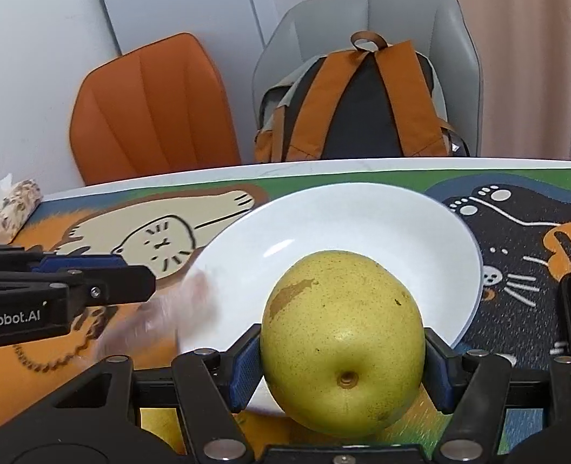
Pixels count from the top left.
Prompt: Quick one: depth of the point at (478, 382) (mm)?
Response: 76 millimeters

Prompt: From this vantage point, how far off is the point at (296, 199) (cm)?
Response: 34.0 centimeters

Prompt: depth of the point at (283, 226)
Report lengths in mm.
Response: 336 millimeters

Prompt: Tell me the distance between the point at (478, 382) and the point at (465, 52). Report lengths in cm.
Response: 67.1 centimeters

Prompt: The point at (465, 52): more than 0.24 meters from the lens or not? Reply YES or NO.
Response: YES

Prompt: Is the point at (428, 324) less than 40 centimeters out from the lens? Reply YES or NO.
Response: YES

